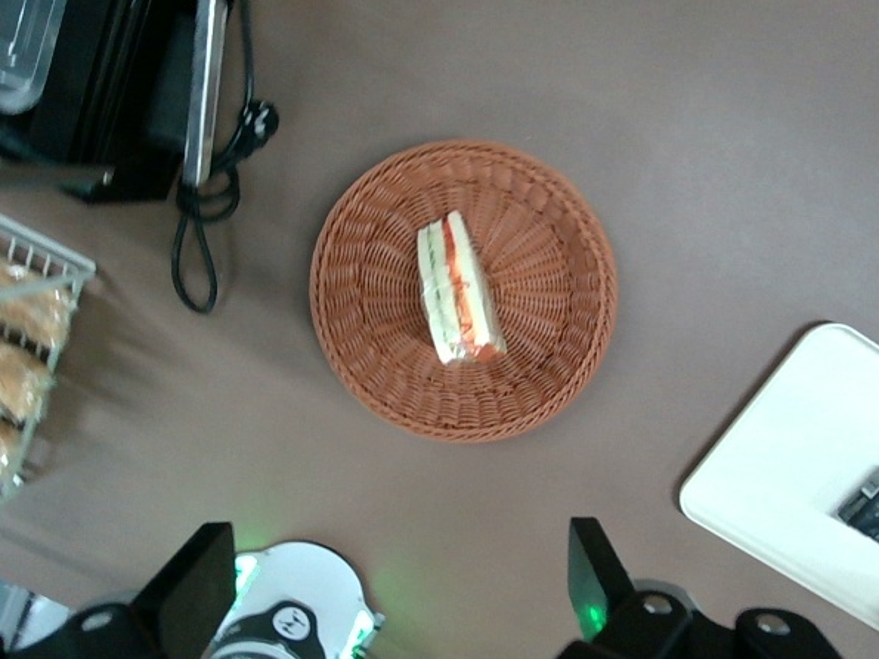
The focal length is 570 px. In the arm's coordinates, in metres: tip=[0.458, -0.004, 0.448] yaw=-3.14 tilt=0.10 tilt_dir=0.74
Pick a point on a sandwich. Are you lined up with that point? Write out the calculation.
Sandwich: pixel (458, 287)
Where the gripper would land: (490, 299)
Error right in the image ≈ -0.027 m
Error up in the image ≈ 0.015 m
Image right, in the arm's axes = (cos(yaw), sin(yaw)) = (cos(-3.14), sin(-3.14)) = (-1.000, -0.002)
Image up, in the arm's axes = (-sin(yaw), cos(yaw)) = (0.002, -1.000)
Move = error right × image right + error up × image up = -0.027 × (-1.000, -0.002) + 0.015 × (0.002, -1.000) = (0.027, -0.015) m
Target = tip + move = (0.458, -0.004) + (0.027, -0.015) = (0.485, -0.019) m
Length of the move = √(0.027² + (-0.015)²) = 0.031 m
Lined up (within 0.02 m)? 0.031 ≥ 0.02, so no
